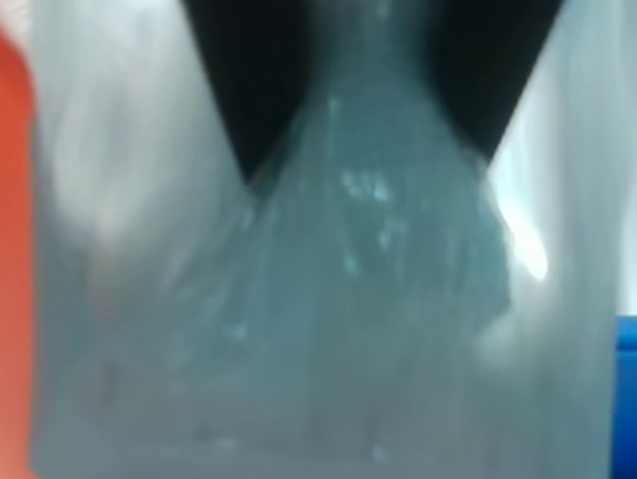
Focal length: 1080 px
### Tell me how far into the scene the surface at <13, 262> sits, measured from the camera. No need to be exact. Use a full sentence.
From the look of it, the surface at <13, 262> is 43 cm from the camera.

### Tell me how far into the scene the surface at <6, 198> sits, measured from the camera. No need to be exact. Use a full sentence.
From the look of it, the surface at <6, 198> is 44 cm from the camera.

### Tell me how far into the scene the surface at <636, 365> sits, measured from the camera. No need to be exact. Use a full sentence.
From the look of it, the surface at <636, 365> is 32 cm from the camera.

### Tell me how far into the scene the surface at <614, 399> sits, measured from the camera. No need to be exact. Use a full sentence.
From the look of it, the surface at <614, 399> is 35 cm from the camera.

